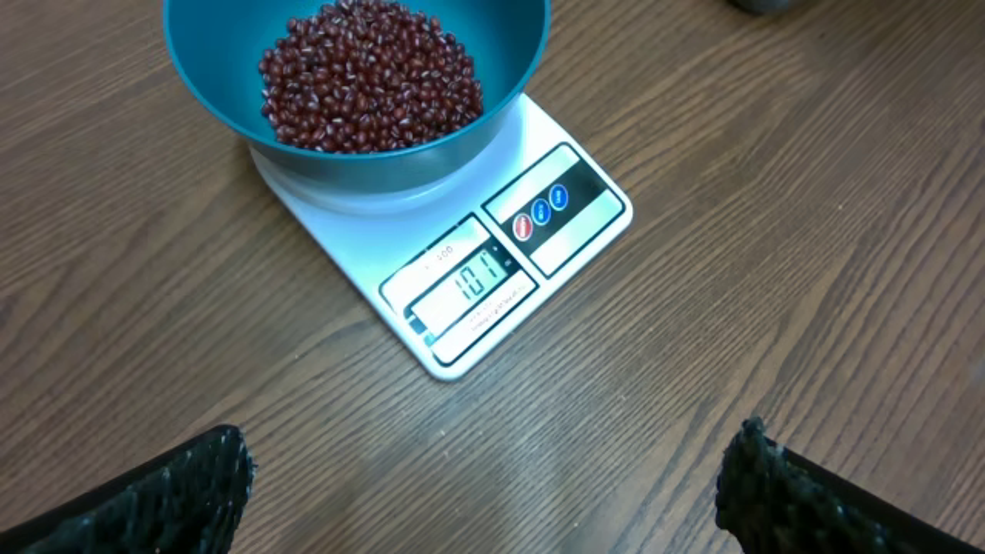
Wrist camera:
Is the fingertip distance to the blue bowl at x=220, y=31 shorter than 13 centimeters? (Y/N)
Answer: N
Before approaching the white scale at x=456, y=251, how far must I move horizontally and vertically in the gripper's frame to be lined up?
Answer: 2.0 centimeters left / 3.4 centimeters down
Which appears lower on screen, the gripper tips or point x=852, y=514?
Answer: point x=852, y=514
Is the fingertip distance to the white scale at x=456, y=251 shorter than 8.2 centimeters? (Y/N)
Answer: N
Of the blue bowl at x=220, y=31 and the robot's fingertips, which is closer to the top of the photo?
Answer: the blue bowl at x=220, y=31
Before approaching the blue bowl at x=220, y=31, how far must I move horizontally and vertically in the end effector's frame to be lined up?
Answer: 13.3 centimeters left / 7.4 centimeters up
